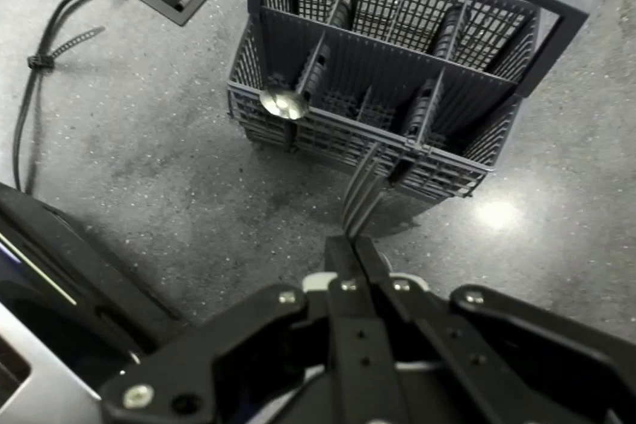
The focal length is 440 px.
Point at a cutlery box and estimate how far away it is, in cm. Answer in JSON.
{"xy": [360, 69], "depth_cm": 39.3}
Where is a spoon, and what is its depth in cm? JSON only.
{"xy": [284, 104], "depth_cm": 31.9}
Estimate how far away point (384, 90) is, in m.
0.41
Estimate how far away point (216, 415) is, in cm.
8.9
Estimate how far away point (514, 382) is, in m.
0.08
